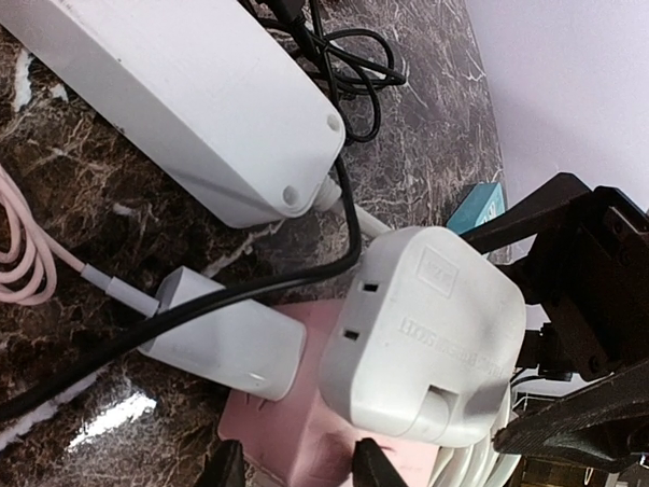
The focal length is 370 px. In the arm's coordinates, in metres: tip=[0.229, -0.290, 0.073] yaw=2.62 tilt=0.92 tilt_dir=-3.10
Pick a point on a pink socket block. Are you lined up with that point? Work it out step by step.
Pink socket block: at (296, 441)
Spot straight below the gripper: (304, 456)
Gap right in the picture ≈ -0.002 m
Gap up in the picture ≈ 0.004 m
Picture right, in the arm's axes = (cos(yaw), sin(yaw)) = (cos(2.62), sin(2.62)) = (-0.867, 0.498)
Picture up, in the arm's axes = (-sin(yaw), cos(yaw)) = (-0.498, -0.867)
Move = gap right × picture right + gap up × picture up = -0.002 × (-0.867, 0.498) + 0.004 × (-0.498, -0.867) = (0.000, -0.004) m
Target = tip + move = (0.229, -0.290) + (0.000, -0.004) = (0.229, -0.294) m
Length of the move = √(0.000² + (-0.004)²) = 0.004 m
Lined up (within 0.02 m)? 0.004 < 0.02, so yes
